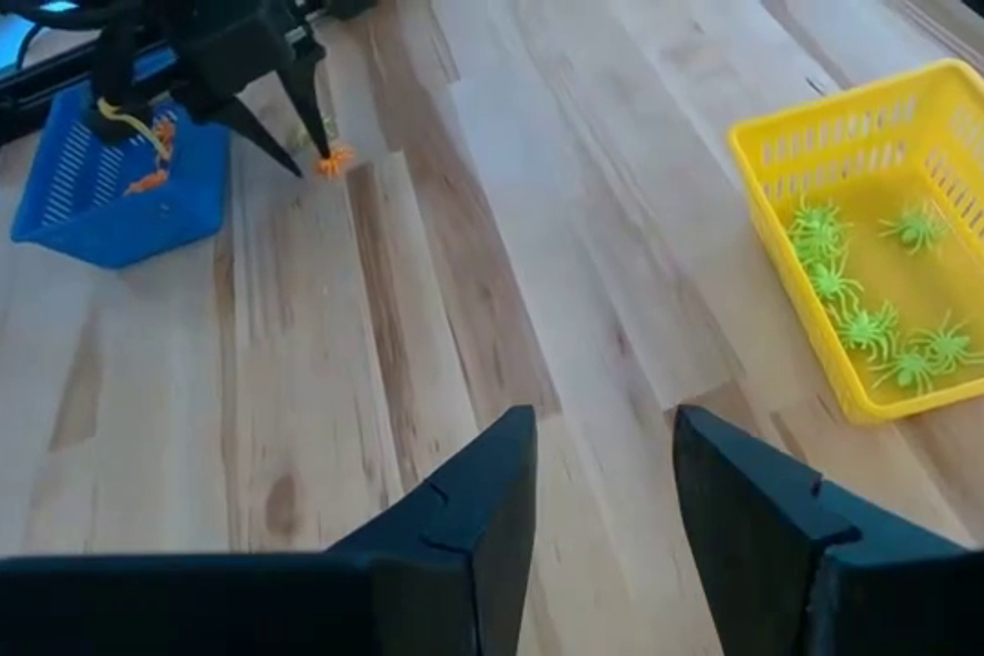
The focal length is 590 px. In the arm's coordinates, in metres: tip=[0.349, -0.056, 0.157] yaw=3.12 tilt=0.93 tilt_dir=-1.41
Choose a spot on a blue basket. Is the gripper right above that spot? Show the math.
Blue basket: at (112, 228)
Going straight down, the gripper lands at: (679, 575)
Error right in the picture ≈ -0.335 m
Error up in the picture ≈ 0.211 m
Picture right, in the arm's axes = (cos(yaw), sin(yaw)) = (cos(3.12), sin(3.12)) = (-1.000, 0.022)
Picture up, in the arm's axes = (-sin(yaw), cos(yaw)) = (-0.022, -1.000)
Move = error right × picture right + error up × picture up = -0.335 × (-1.000, 0.022) + 0.211 × (-0.022, -1.000) = (0.330, -0.218) m
New position = tip + move = (0.349, -0.056) + (0.330, -0.218) = (0.679, -0.274) m
Length of the move = √(0.330² + (-0.218)²) = 0.396 m
Lined up (within 0.02 m)? 0.396 ≥ 0.02, so no
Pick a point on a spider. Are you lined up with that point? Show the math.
Spider: at (917, 226)
Going straight down, the gripper lands at: (679, 575)
Error right in the picture ≈ 0.134 m
Error up in the picture ≈ 0.155 m
Picture right, in the arm's axes = (cos(yaw), sin(yaw)) = (cos(3.12), sin(3.12)) = (-1.000, 0.022)
Picture up, in the arm's axes = (-sin(yaw), cos(yaw)) = (-0.022, -1.000)
Move = error right × picture right + error up × picture up = 0.134 × (-1.000, 0.022) + 0.155 × (-0.022, -1.000) = (-0.137, -0.152) m
New position = tip + move = (0.349, -0.056) + (-0.137, -0.152) = (0.212, -0.208) m
Length of the move = √((-0.137)² + (-0.152)²) = 0.205 m
Lined up (within 0.02 m)? 0.205 ≥ 0.02, so no
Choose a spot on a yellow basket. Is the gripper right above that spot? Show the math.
Yellow basket: at (913, 139)
Going straight down, the gripper lands at: (679, 575)
Error right in the picture ≈ 0.139 m
Error up in the picture ≈ 0.195 m
Picture right, in the arm's axes = (cos(yaw), sin(yaw)) = (cos(3.12), sin(3.12)) = (-1.000, 0.022)
Picture up, in the arm's axes = (-sin(yaw), cos(yaw)) = (-0.022, -1.000)
Move = error right × picture right + error up × picture up = 0.139 × (-1.000, 0.022) + 0.195 × (-0.022, -1.000) = (-0.143, -0.192) m
New position = tip + move = (0.349, -0.056) + (-0.143, -0.192) = (0.206, -0.248) m
Length of the move = √((-0.143)² + (-0.192)²) = 0.239 m
Lined up (within 0.02 m)? 0.239 ≥ 0.02, so no
